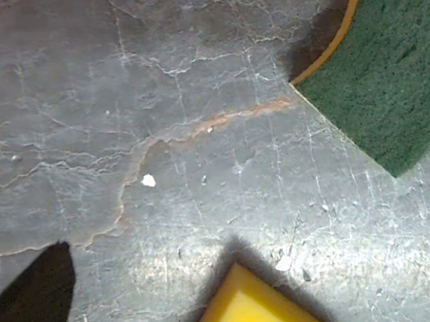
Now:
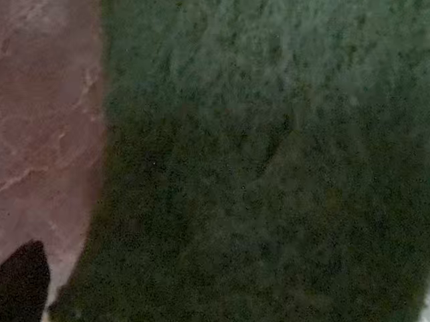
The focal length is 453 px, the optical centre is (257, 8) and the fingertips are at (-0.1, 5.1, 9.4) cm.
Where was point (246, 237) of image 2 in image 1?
[383, 84]
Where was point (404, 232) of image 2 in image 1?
out of view
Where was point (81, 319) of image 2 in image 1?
[313, 91]
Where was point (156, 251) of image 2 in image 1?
[349, 76]
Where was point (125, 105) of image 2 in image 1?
[362, 16]
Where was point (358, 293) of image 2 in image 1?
[414, 123]
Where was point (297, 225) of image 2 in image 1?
[402, 87]
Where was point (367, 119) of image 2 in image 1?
out of view
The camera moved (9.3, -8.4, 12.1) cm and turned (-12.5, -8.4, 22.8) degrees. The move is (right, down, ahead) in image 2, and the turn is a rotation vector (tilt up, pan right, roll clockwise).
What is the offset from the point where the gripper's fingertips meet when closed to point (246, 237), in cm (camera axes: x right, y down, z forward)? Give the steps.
In image 1: (383, 84)
Lens distortion: small
Without the rotation = (383, 84) rotated by (12.5, 8.4, -22.8) degrees = (458, -83)
Disparity in y = -83 - 237 = -320 px
Pixels from centre = -83 - 8 = -91 px
Depth = (focal length * move down - pixels from centre * move ahead) / disparity = (453 * (-8.4) - (-91) * 12.1) / (-320) = (-3805.2 - (-1101.1)) / (-320) = -2704.1 / (-320) = 8.5 cm
Right of the camera ~ -0.2 cm
Down from the camera ~ 4.0 cm
From the fingertips = (right, down, depth) - fingertips = (-0.2, 4.0, 8.5) - (-0.1, 5.1, 9.4) = (-0.1, -1.1, -0.9) cm
Between the fingers? maybe
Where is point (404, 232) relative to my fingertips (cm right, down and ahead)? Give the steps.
In image 1: out of view, so can't triangulate
Depth by eye ~ 8.4 cm
Right of the camera ~ 2.7 cm
Down from the camera ~ 3.9 cm
From the fingertips = (right, down, depth) - fingertips = (2.7, 3.9, 8.4) - (-0.1, 5.1, 9.4) = (2.8, -1.2, -1.0) cm
Between the fingers? maybe
